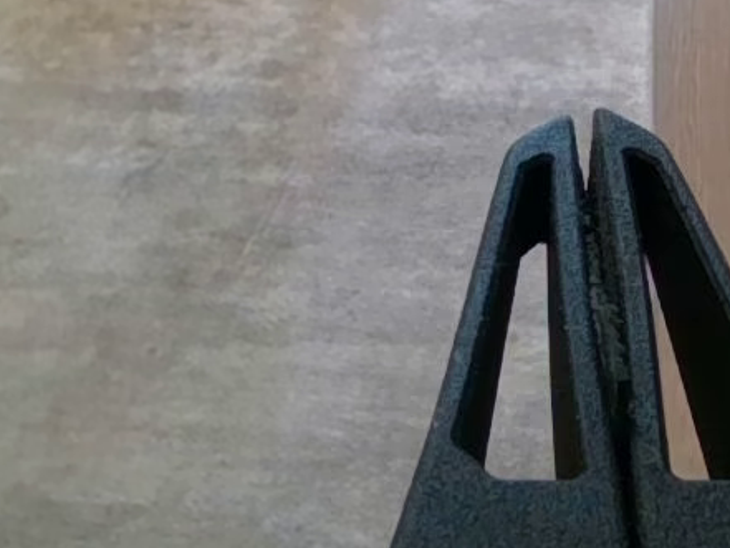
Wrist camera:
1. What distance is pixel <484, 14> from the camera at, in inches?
Pixel <484, 14> sits about 57.7 inches away.
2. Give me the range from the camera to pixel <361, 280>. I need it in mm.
Approximately 1234 millimeters.
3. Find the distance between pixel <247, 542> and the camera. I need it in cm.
107.7 centimeters, roughly.
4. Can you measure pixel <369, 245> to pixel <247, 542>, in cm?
About 36.4 centimeters, straight-line.
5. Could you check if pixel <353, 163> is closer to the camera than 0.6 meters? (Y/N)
N
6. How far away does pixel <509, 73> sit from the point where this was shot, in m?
Pixel <509, 73> sits about 1.396 meters away.
